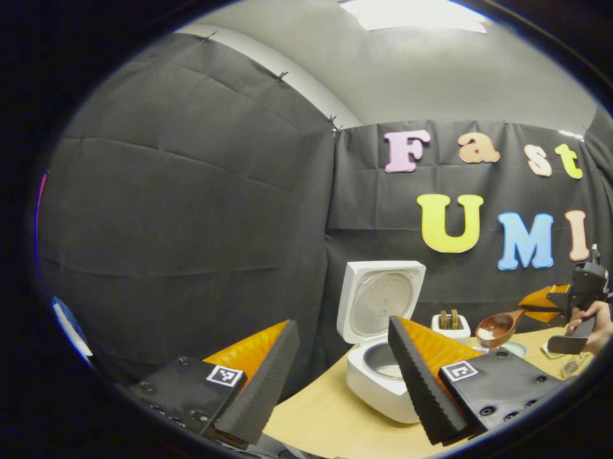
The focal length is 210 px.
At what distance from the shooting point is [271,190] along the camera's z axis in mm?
924

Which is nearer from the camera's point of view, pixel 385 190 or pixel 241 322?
pixel 241 322

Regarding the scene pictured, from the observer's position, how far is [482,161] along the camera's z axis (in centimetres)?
74.8

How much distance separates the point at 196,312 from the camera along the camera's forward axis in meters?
0.58

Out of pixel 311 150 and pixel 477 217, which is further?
pixel 311 150

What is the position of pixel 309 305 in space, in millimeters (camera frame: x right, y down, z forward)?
(5, 482, 1065)

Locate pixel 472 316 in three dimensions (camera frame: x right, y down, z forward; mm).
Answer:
(771, 483, 645)

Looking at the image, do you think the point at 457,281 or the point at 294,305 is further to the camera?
the point at 294,305

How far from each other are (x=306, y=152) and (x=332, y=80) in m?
2.12

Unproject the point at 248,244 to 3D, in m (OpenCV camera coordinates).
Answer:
(-0.238, 0.068, 0.808)

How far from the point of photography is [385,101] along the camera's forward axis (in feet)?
7.45

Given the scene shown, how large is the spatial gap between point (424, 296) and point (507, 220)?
0.62m

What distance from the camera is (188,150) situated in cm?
56.5

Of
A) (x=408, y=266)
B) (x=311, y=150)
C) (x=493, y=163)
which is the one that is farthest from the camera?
(x=311, y=150)

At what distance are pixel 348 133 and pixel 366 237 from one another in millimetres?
944

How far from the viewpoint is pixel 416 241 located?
908 millimetres

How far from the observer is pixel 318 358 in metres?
1.05

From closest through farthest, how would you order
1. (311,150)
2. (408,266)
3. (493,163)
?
1. (408,266)
2. (493,163)
3. (311,150)

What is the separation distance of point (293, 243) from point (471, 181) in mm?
1025

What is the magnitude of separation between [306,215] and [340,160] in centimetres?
57.0

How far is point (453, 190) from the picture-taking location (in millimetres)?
842

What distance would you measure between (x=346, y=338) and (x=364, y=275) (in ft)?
0.68

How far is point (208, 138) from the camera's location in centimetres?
62.7
